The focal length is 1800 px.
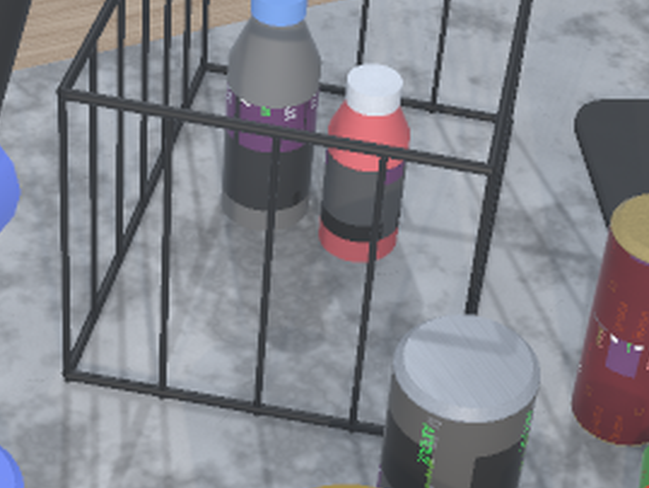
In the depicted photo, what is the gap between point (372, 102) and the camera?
0.96m

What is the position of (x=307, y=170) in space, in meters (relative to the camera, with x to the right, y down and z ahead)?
(-0.009, -0.042, 1.031)

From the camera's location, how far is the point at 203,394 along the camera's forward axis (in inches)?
36.86

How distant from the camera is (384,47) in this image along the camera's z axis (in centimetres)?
118.9

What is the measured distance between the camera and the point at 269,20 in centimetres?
96.1

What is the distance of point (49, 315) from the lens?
98.2 cm

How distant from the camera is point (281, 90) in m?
0.98

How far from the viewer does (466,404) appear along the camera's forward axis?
0.78 metres

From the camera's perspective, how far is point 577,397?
3.070 ft

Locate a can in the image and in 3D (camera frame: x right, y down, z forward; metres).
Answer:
[642, 317], at (0.155, 0.036, 0.871)
